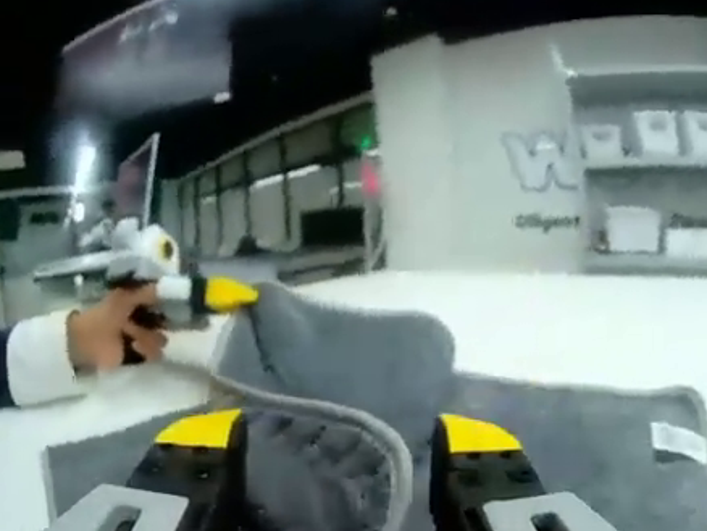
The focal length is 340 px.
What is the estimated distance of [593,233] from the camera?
1895mm

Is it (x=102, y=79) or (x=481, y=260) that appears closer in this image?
(x=102, y=79)

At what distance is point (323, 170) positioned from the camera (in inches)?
157.18

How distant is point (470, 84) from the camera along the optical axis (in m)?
2.451

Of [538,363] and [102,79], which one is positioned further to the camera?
[102,79]

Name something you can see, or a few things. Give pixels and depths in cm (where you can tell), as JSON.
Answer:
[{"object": "white label", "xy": [678, 441]}, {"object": "towel", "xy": [598, 425], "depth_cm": 18.0}]

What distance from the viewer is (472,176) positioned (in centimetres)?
256.3

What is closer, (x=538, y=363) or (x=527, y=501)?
(x=527, y=501)

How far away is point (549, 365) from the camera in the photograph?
0.995 ft

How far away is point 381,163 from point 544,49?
1.772m

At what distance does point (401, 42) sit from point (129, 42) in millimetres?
2667

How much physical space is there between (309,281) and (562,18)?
3.011 metres

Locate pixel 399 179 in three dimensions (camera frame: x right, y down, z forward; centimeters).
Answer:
(38.9, -70.9, 277.6)

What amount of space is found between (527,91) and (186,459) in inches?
114.92

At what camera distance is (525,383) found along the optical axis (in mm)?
275

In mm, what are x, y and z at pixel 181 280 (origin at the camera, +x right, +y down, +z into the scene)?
(-166, 15, 303)

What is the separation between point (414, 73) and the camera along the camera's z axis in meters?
2.564

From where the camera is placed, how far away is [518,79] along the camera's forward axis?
2209 mm
